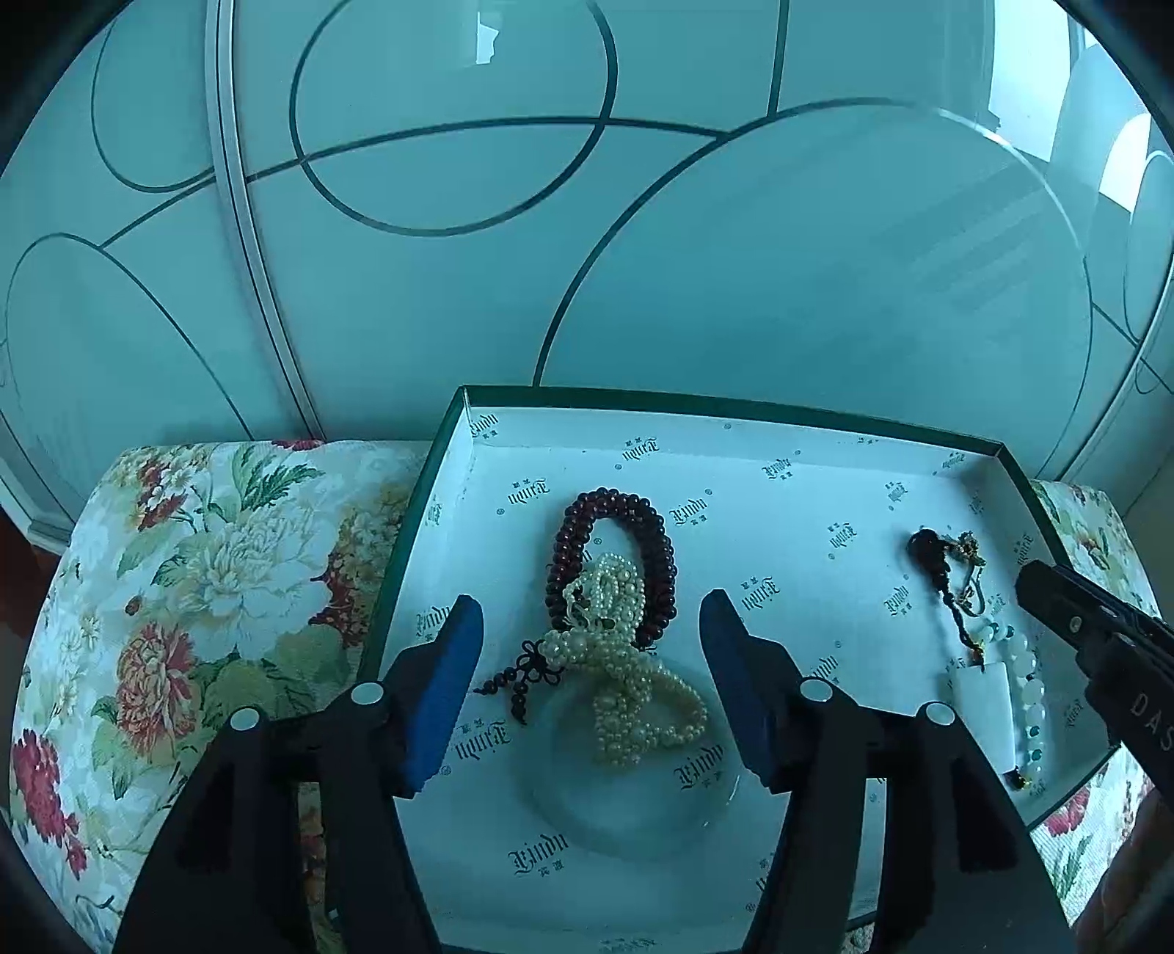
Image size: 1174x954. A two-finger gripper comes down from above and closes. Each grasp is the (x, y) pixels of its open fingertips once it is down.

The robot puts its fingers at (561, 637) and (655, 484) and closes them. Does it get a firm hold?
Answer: No

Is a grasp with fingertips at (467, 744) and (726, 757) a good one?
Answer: No

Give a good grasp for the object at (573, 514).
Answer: [[529, 572], [694, 579]]

